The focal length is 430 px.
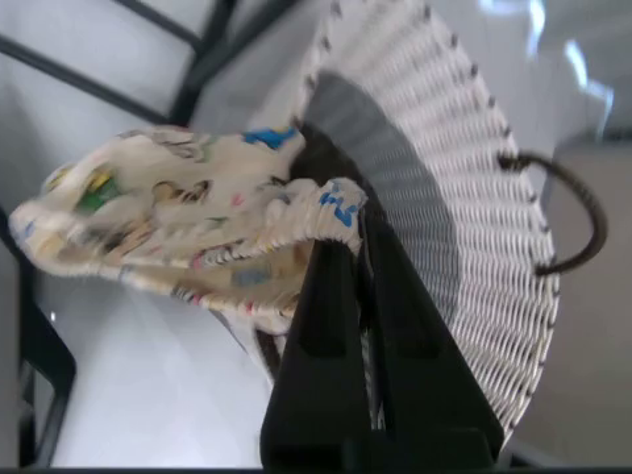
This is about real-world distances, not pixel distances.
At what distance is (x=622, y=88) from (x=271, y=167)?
117.8cm

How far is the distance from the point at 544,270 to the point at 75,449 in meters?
0.75

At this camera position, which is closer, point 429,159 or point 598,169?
point 429,159

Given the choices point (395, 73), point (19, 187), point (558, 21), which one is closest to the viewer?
point (395, 73)

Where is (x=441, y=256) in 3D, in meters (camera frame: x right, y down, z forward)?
(0.182, 0.028, 0.627)

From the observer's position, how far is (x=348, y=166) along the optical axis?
0.67 metres

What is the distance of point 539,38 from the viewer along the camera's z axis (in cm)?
103.7

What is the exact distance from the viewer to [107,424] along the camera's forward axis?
708mm

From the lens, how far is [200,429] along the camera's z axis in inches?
30.89

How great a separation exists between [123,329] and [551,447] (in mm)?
972

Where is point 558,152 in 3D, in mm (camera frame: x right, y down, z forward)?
(680, -239, 1195)

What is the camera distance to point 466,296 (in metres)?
0.59

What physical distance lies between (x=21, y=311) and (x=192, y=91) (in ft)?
1.33

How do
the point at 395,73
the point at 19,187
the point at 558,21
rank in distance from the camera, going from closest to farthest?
the point at 395,73 < the point at 19,187 < the point at 558,21

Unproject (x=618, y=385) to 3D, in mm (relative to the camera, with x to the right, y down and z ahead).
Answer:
(662, 325, 932)

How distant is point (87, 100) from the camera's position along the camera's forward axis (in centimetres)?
64.3

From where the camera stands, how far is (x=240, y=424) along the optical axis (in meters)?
0.82

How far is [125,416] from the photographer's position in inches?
28.33

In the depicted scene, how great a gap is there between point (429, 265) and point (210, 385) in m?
0.45

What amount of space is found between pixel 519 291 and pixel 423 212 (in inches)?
6.73

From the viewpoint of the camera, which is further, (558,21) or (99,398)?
(558,21)

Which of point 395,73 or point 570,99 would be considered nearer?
point 395,73

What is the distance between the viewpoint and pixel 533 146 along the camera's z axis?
115.9 cm
